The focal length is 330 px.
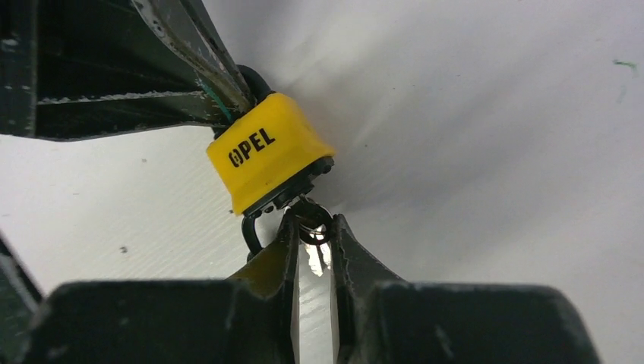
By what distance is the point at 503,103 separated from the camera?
0.478 ft

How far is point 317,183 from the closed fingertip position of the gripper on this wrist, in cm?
1.9

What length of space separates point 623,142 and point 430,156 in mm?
81

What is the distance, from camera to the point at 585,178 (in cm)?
14.4

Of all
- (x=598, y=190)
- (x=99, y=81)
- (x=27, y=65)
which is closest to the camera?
(x=27, y=65)

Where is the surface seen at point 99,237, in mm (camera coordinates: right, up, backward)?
(-121, -30, -178)

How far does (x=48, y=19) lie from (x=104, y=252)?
13.8cm

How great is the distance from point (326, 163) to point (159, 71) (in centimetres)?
6.7

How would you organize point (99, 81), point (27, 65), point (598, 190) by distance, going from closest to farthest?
point (27, 65), point (99, 81), point (598, 190)

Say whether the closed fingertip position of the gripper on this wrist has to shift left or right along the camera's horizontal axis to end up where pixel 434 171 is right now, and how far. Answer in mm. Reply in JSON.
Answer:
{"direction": "right", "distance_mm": 54}

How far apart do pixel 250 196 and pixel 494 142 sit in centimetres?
11.0

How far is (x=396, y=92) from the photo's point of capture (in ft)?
0.495

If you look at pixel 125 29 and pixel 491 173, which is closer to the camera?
pixel 125 29

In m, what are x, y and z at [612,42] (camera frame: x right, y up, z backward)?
(0.124, 0.060, -0.138)

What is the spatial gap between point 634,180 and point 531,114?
0.053 metres

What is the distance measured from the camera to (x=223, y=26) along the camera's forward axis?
158 millimetres

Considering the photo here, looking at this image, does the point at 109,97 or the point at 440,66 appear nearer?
the point at 109,97

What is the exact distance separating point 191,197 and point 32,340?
0.143 metres

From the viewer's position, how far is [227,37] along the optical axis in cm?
15.8

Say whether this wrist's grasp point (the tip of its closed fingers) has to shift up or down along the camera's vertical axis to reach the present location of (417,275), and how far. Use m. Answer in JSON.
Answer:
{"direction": "down", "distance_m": 0.028}

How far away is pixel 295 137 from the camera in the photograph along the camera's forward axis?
0.425 ft

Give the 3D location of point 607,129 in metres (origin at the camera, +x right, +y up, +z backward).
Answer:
(0.125, 0.024, -0.141)

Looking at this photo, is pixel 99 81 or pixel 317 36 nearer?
pixel 99 81

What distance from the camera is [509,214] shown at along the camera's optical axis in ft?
0.491

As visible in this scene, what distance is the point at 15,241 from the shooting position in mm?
186

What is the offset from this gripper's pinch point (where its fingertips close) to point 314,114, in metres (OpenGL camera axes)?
(-0.001, 0.050, -0.007)

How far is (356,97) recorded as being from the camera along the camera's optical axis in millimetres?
153
